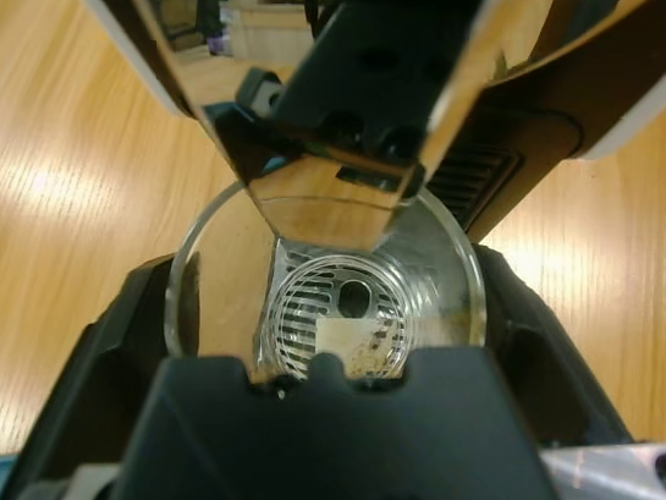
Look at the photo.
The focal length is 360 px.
1. How far off is pixel 82,301 from whoever took this picture, in inches? Leave out the unit.
7.8
2. Checking: how far is pixel 82,301 from pixel 4,295, in inches? Leave out the unit.
2.0
3. Depth reading at pixel 611,177, in inches? Leave out the unit.
7.8
4. Please tell me the depth of pixel 519,314 as seen from the camera. (Unit: inches) Leave out the unit.
3.2
5. whats closer to the camera pixel 4,295 or pixel 0,454
pixel 0,454
6. What's the z-distance of pixel 171,421 from the camera, in inches? Leave out the unit.
1.8
7. please estimate depth for pixel 232,495
(Unit: inches) Leave out the unit.
1.5
